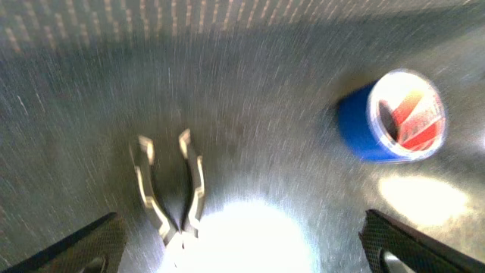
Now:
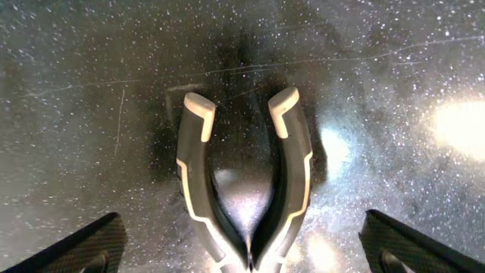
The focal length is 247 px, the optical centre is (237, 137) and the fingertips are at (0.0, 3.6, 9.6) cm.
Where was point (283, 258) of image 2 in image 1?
[197, 220]
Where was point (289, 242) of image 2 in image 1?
[199, 209]
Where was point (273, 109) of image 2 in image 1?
[179, 139]
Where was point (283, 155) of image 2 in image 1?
[188, 165]
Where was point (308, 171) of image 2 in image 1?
[200, 166]
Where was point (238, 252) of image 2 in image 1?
[172, 224]
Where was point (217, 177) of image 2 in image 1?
[158, 186]
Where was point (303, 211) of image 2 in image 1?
[202, 189]
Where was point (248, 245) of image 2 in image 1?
[179, 226]
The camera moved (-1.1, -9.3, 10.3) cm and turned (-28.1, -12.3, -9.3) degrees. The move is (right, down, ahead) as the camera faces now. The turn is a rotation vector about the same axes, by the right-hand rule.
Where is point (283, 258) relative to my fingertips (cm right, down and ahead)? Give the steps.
Same point in image 1: (197, 220)
Lens distortion: small
Corrected for the turn = (197, 220) rotated by (28.1, 12.3, 9.3) degrees = (249, 92)
Shift in y = 92 − 258 = -166 px
Pixels from centre = 92 − 137 = -45 px
Depth = (focal length × move down − pixels from centre × move ahead) ÷ shift = (247 × (-9.3) − (-45) × 10.3) ÷ (-166) = (-2297.1 − (-463.5)) ÷ (-166) = -1833.6 ÷ (-166) = 11.0 cm
Right of the camera = (x − centre x) × depth ÷ focal length = (283 − 237) × 11.0 ÷ 247 = 2.0 cm
Down from the camera = (y − centre y) × depth ÷ focal length = (258 − 137) × 11.0 ÷ 247 = 5.4 cm
Offset = (right, down, depth) − fingertips = (2.0, 5.4, 11.0) − (0.0, 3.6, 9.6) = (2.0, 1.8, 1.4) cm
Is that point where the fingertips would close? no
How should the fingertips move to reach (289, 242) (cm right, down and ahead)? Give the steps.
Same point in image 1: (199, 209)
Lens distortion: small
Corrected for the turn = (199, 209) rotated by (28.1, 12.3, 9.3) degrees = (252, 83)
Shift in y = 83 − 242 = -159 px
Pixels from centre = 83 − 137 = -54 px
Depth = (focal length × move down − pixels from centre × move ahead) ÷ shift = (247 × (-9.3) − (-54) × 10.3) ÷ (-159) = (-2297.1 − (-556.2)) ÷ (-159) = -1740.9 ÷ (-159) = 10.9 cm
Right of the camera = (x − centre x) × depth ÷ focal length = (289 − 237) × 10.9 ÷ 247 = 2.3 cm
Down from the camera = (y − centre y) × depth ÷ focal length = (242 − 137) × 10.9 ÷ 247 = 4.6 cm
Offset = (right, down, depth) − fingertips = (2.3, 4.6, 10.9) − (0.0, 3.6, 9.6) = (2.3, 1.0, 1.3) cm
Is that point where the fingertips would close? maybe
